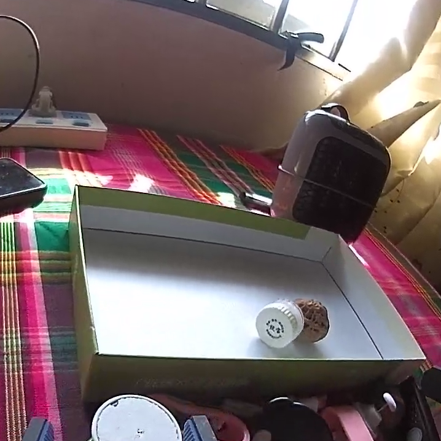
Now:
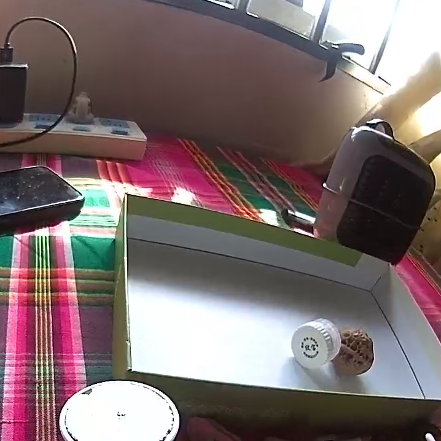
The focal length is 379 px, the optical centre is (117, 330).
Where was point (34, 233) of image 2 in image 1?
[0, 220]
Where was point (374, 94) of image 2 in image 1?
[333, 81]
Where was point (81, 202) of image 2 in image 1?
[43, 190]
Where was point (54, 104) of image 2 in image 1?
[17, 98]
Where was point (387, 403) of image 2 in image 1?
[344, 366]
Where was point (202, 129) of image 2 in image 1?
[162, 119]
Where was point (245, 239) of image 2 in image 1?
[201, 219]
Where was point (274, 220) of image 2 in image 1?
[232, 203]
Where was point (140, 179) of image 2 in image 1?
[101, 168]
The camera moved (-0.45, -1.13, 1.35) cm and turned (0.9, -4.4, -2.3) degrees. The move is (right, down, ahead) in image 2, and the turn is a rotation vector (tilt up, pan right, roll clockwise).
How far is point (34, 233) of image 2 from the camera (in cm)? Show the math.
Match in image 1: (0, 220)
Lens distortion: too large to triangulate
Depth by eye ~ 25.4 cm
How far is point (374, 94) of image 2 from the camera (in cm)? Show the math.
Match in image 1: (333, 81)
Lens distortion: too large to triangulate
Depth by eye ~ 45.4 cm
